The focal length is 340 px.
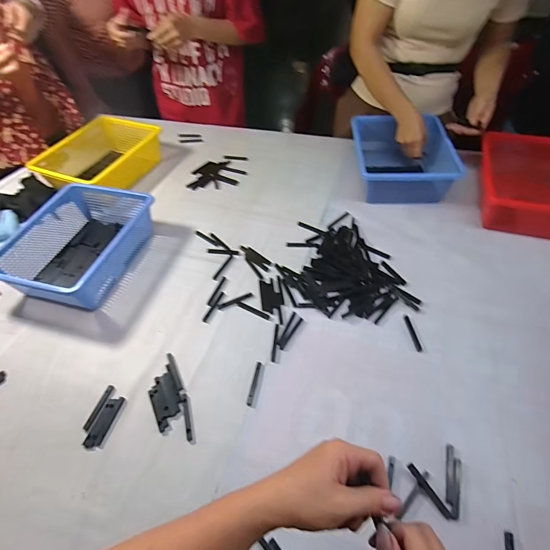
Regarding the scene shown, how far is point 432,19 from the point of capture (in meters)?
0.86

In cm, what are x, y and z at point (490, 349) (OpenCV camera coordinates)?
(38.0, 13.1, 60.4)

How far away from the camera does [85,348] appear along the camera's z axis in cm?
66.0

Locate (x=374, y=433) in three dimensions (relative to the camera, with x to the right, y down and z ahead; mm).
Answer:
(154, 246, 530)

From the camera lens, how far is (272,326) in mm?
670

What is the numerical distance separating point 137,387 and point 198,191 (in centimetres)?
58.5

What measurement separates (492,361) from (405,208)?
44.1cm

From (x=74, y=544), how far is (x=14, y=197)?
0.94 metres

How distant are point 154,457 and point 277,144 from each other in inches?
38.37

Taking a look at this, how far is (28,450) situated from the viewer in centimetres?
54.6

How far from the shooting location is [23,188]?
3.308ft

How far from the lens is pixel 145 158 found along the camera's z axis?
1.03 meters

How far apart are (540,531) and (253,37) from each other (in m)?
1.31

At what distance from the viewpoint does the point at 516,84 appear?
3.335 feet

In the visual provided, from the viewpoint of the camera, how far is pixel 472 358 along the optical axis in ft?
1.95

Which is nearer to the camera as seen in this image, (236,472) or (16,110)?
(236,472)

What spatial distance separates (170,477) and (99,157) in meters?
1.07

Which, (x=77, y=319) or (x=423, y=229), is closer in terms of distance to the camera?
(x=77, y=319)

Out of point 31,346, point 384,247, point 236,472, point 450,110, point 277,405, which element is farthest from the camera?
point 450,110

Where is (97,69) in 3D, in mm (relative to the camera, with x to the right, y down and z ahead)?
(-807, -935, 1560)

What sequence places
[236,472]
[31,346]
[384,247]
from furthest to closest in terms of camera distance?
1. [384,247]
2. [31,346]
3. [236,472]

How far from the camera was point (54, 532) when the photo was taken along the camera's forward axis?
477mm

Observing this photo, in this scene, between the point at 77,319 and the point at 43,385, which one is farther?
the point at 77,319
